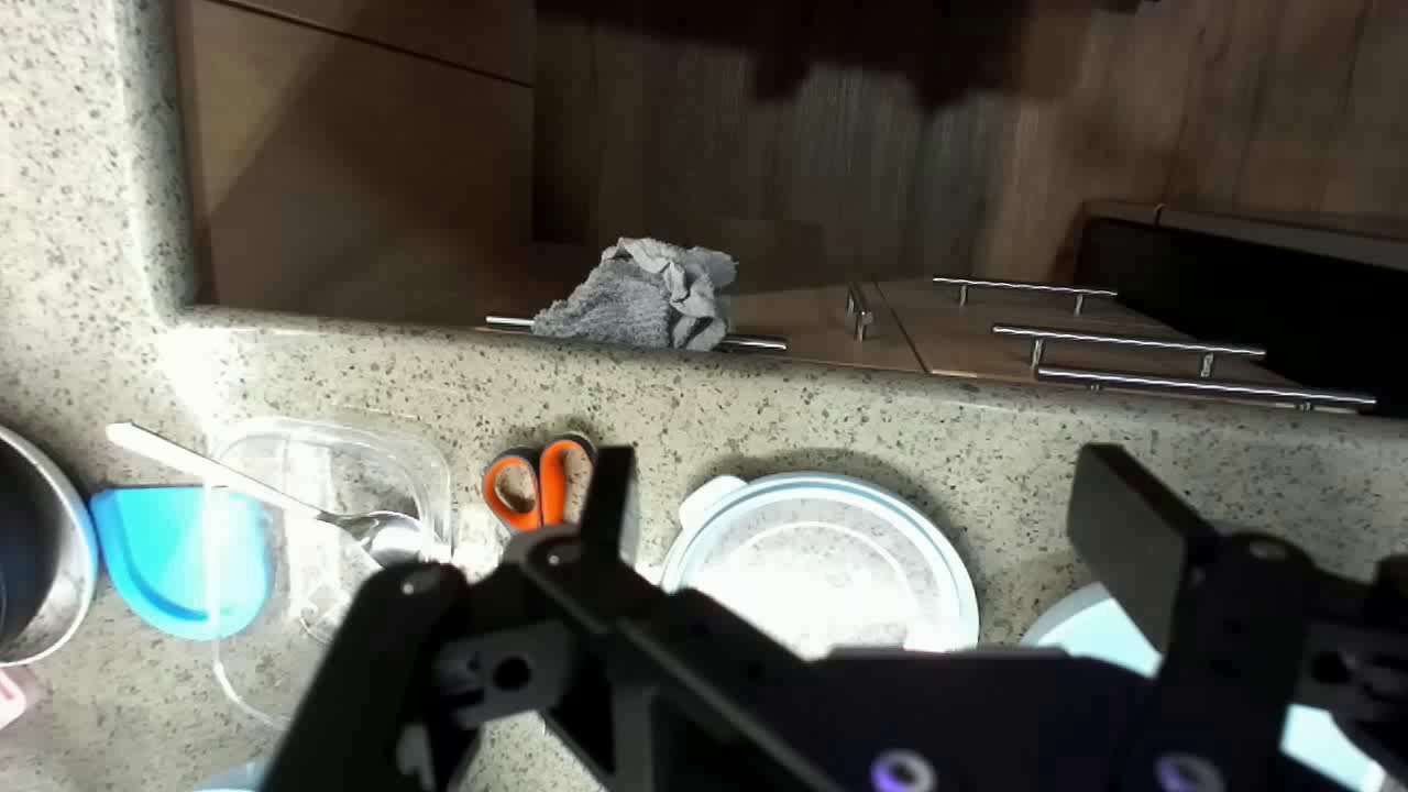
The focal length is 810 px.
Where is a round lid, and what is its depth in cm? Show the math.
Pixel: (818, 557)
Edge pixels: (665, 574), (957, 556)
Apparent size = √((957 - 665)² + (574 - 556)²) = 293 px
Actual size ≈ 16.9 cm
Depth = focal length × actual size / apparent size = 810 × 16.9 / 293 = 46.7 cm
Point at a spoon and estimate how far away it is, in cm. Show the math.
Pixel: (388, 535)
Edge pixels: (142, 456), (419, 548)
Apparent size = √((419 - 142)² + (548 - 456)²) = 292 px
Actual size ≈ 18.4 cm
Depth = focal length × actual size / apparent size = 810 × 18.4 / 292 = 51.0 cm
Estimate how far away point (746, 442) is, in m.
0.46
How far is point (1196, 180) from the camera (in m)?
1.17
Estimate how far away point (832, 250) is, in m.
1.26
